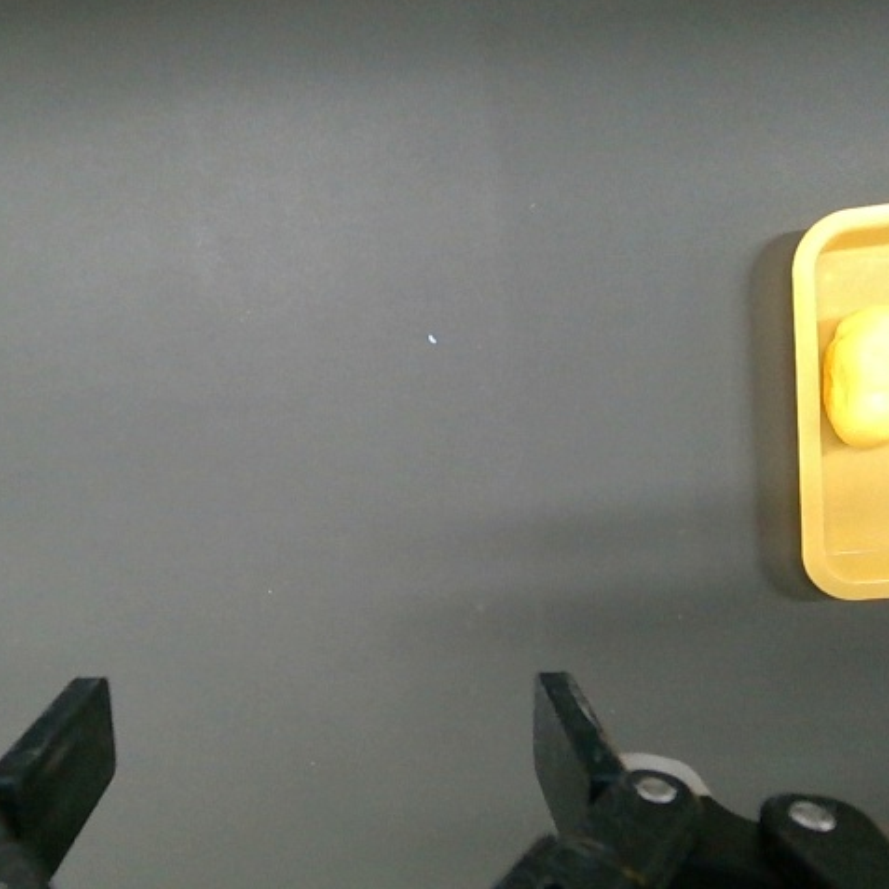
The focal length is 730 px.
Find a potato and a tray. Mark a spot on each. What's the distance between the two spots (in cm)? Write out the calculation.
Potato: at (878, 373), depth: about 44.4 cm
Tray: at (813, 535), depth: about 49.6 cm
Gap in the image plane: about 10.7 cm
Depth gap = 49.6 - 44.4 = 5.2 cm
Distance = sqrt(gap in the image plane^2 + depth gap^2) = sqrt(10.7^2 + 5.2^2) = 11.9 cm
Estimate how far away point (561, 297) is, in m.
0.51
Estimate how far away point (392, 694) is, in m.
0.56
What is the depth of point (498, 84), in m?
0.49
